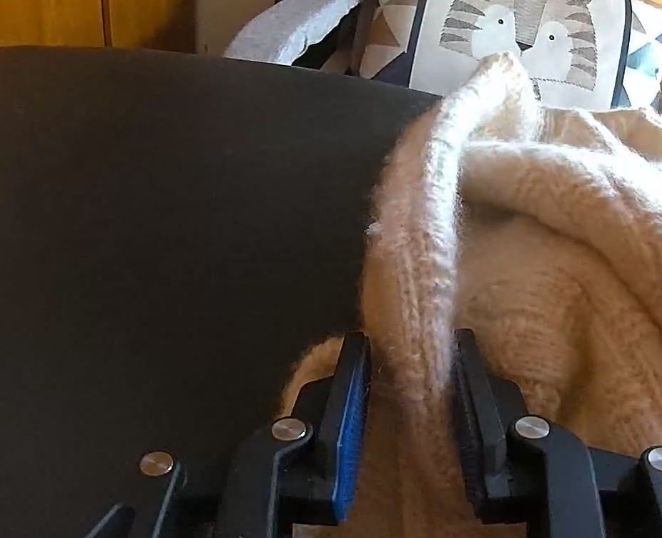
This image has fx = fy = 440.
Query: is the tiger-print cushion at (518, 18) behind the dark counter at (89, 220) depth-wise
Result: Yes.
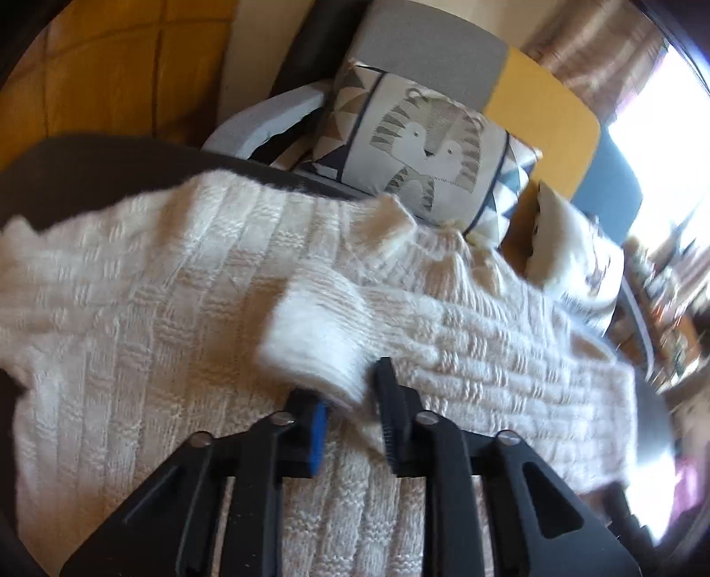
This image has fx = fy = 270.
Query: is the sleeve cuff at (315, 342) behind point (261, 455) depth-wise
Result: Yes.
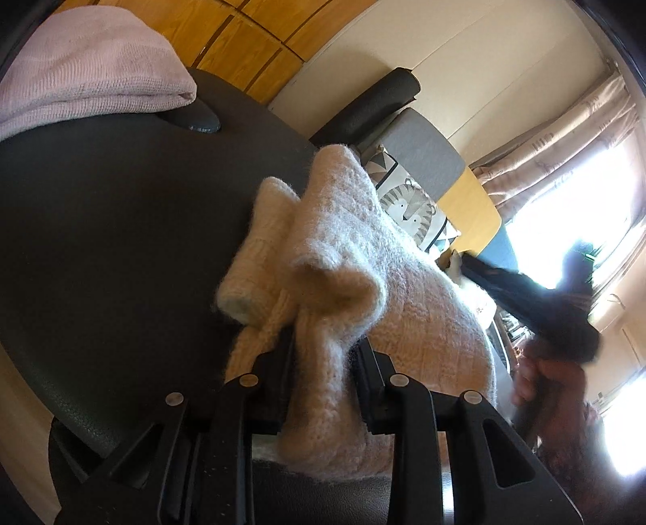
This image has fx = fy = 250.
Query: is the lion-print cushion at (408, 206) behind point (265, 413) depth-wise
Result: Yes.
